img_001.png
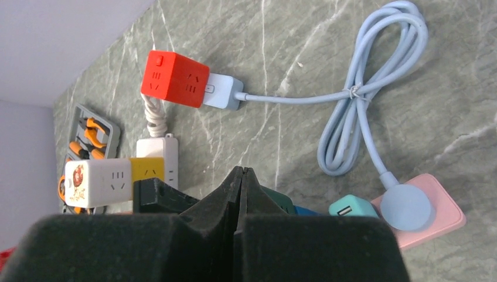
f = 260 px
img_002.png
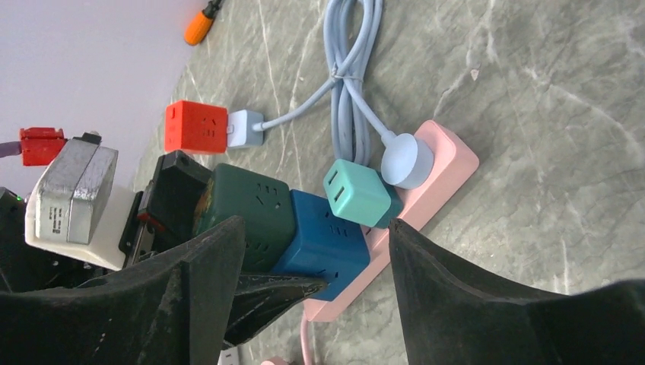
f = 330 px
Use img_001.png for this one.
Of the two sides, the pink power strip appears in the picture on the right.
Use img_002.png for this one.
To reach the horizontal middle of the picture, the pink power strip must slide left.
